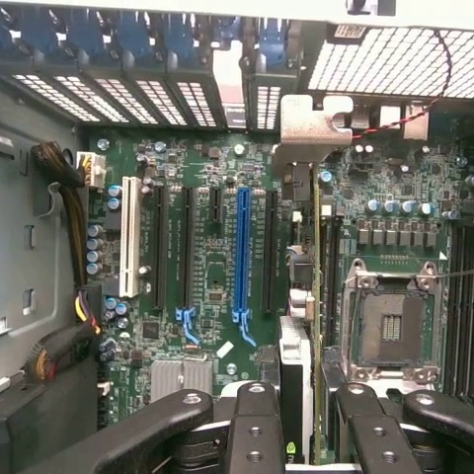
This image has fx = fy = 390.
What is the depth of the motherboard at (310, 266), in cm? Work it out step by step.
Actual size ≈ 27.6 cm
Endpoints: (89, 276), (453, 261)
Apparent size = √((453 - 89)² + (276 - 261)²) = 364 px
Depth = focal length × actual size / apparent size = 390 × 27.6 / 364 = 29.6 cm
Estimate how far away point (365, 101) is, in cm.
26.8
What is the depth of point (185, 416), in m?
0.09
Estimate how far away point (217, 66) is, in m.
0.18
